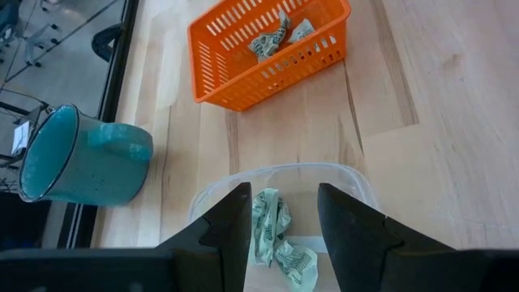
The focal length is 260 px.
Of the orange basket at pixel x=235, y=81 and the teal cup at pixel x=85, y=165, the fingertips are closer to the orange basket.
